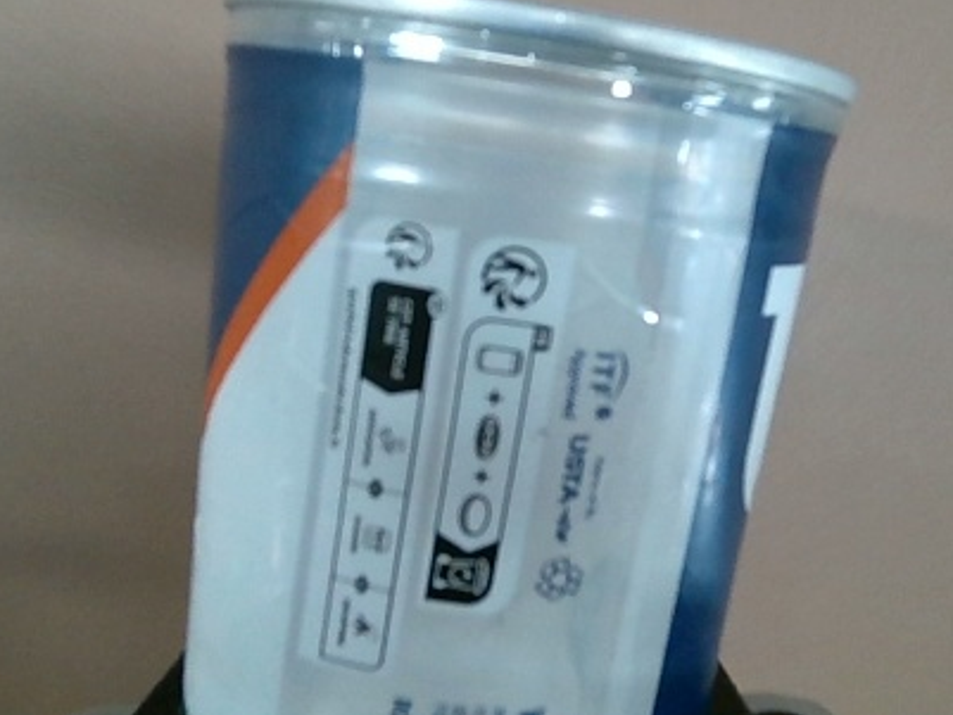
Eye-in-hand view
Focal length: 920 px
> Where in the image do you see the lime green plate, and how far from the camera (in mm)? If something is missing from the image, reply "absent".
absent
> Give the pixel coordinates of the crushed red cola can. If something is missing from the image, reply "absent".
absent
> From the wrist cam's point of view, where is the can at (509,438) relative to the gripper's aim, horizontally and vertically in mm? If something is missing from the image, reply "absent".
right: 10 millimeters; up: 53 millimeters
